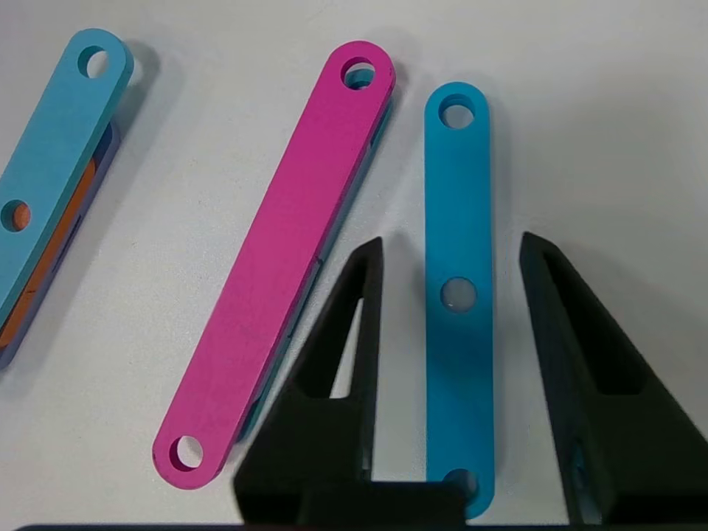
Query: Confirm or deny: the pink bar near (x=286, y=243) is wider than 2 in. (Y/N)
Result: N
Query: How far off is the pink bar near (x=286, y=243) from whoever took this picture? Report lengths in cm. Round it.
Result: 13 cm
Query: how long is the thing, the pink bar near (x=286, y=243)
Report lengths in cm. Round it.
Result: 13 cm
